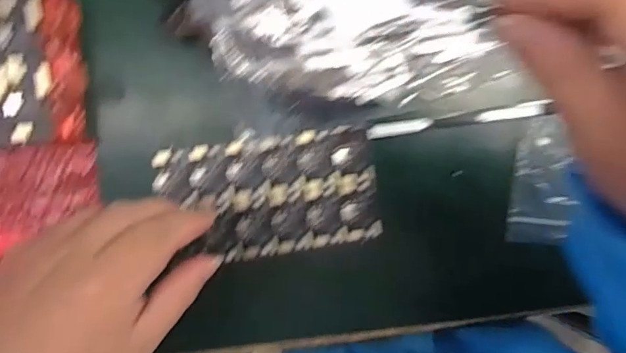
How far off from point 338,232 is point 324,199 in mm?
24

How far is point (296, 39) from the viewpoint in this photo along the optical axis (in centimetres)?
31.3

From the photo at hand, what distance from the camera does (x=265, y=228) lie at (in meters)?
0.33

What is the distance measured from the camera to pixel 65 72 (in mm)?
288

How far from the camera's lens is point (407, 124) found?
329mm

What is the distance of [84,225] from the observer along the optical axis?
225mm

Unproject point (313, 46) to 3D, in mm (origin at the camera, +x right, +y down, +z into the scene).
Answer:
(0, -79, 315)

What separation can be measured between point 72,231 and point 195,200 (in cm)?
10.5

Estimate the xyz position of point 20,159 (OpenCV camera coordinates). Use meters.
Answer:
(-0.176, -0.010, 0.312)

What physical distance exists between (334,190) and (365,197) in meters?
0.02

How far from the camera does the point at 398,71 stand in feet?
1.07

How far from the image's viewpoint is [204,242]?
12.86 inches

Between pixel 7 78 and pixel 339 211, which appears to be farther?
pixel 339 211

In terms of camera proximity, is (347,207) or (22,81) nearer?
(22,81)

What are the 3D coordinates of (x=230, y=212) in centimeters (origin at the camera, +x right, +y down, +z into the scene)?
(-5.2, 2.3, 32.7)

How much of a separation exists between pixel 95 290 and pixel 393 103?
8.11 inches

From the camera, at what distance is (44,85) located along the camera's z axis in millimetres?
281

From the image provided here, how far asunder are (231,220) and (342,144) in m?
0.09

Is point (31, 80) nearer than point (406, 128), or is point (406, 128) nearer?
point (31, 80)

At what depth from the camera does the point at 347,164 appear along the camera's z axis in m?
0.33
